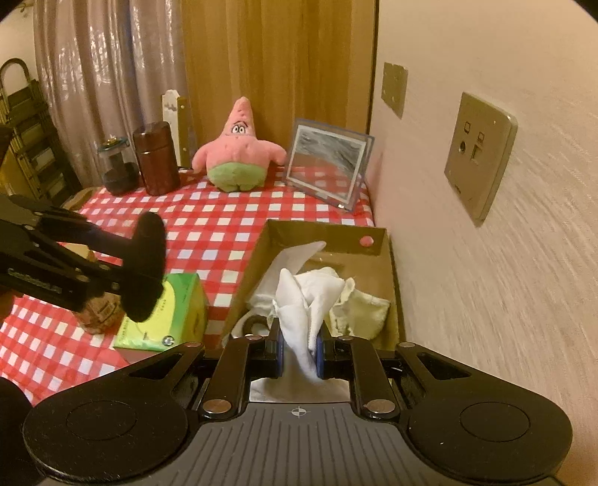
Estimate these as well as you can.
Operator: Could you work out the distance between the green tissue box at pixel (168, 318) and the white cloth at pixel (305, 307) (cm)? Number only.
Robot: 26
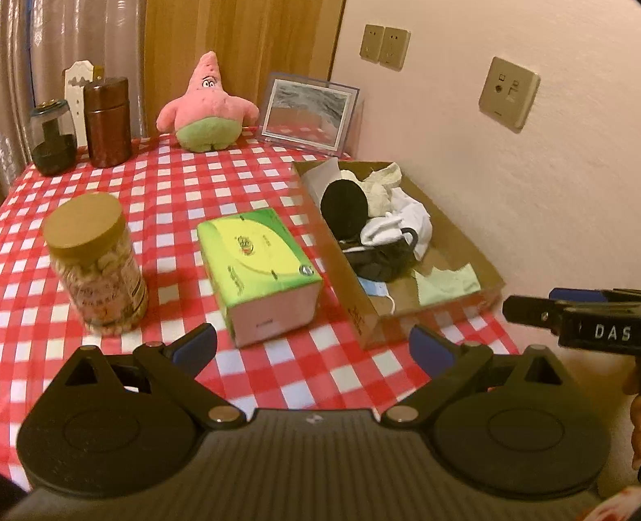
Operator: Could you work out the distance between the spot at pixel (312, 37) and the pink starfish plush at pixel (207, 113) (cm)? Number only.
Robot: 37
